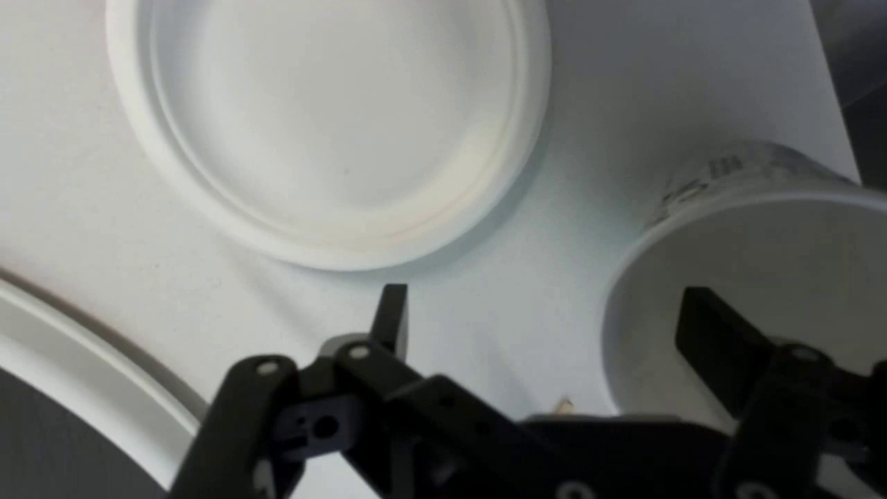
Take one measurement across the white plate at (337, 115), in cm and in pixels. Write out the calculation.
True size ≈ 14.8 cm
Opposite edges: (136, 134), (537, 134)
Apparent size = 537 - 136 = 401 px
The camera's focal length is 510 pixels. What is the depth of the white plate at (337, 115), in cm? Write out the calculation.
Distance = focal length * true size / apparent size = 510 * 14.8 / 401 = 18.8 cm
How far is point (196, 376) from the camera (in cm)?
23.0
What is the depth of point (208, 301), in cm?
21.9
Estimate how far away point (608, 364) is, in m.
0.163
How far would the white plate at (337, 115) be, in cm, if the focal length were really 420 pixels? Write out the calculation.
Distance = focal length * true size / apparent size = 420 * 14.8 / 401 = 15.5 cm
